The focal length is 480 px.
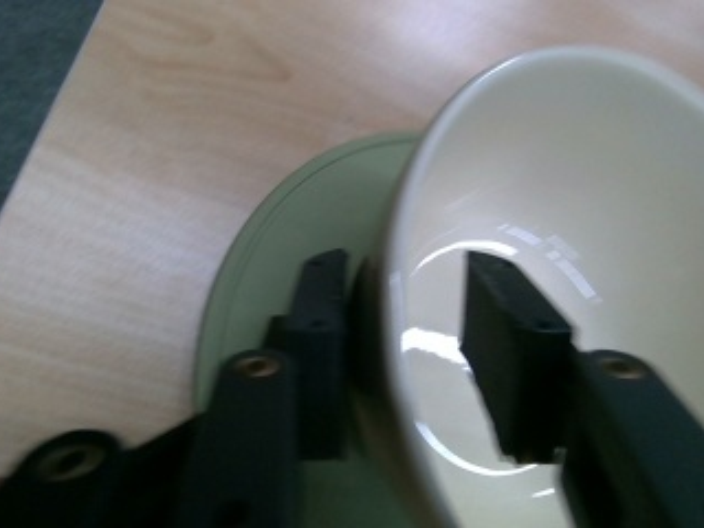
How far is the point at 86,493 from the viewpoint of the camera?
53mm

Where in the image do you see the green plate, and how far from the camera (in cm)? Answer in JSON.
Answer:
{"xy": [273, 254], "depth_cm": 13.4}

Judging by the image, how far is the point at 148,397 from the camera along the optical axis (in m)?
0.118

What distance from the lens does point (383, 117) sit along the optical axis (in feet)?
0.536

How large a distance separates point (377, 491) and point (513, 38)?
0.181 m

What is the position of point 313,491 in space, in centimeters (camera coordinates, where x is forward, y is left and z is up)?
(11.8, 0.9, -5.6)

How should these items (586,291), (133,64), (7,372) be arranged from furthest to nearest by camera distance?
(586,291) → (133,64) → (7,372)

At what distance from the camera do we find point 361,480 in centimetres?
12.7

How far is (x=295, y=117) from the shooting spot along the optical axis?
15.1 centimetres

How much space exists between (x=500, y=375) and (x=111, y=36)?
0.138 metres

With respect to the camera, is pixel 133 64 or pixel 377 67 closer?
pixel 133 64

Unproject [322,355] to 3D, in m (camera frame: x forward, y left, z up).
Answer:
(0.074, 0.004, -0.014)

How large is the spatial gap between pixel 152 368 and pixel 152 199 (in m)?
0.045

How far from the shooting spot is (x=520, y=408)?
0.247 ft

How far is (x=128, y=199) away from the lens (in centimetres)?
12.8

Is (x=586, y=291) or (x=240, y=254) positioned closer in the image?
(x=240, y=254)

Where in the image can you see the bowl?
(645, 221)

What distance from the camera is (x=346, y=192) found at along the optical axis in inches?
5.78
